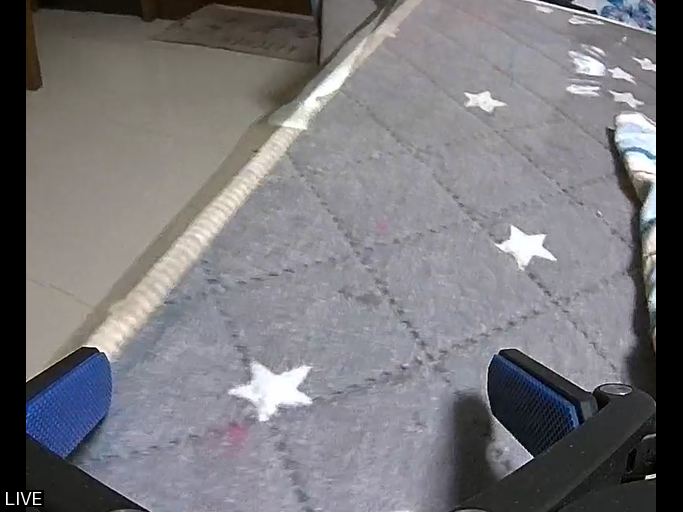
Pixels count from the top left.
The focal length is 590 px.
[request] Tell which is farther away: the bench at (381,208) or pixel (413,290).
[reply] the bench at (381,208)
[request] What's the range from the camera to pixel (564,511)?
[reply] 6.5 cm
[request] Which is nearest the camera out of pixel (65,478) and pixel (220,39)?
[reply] pixel (65,478)
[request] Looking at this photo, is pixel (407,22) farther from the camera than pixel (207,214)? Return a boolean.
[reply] true
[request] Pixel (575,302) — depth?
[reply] 20.1 cm
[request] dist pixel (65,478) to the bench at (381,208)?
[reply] 18.2 cm
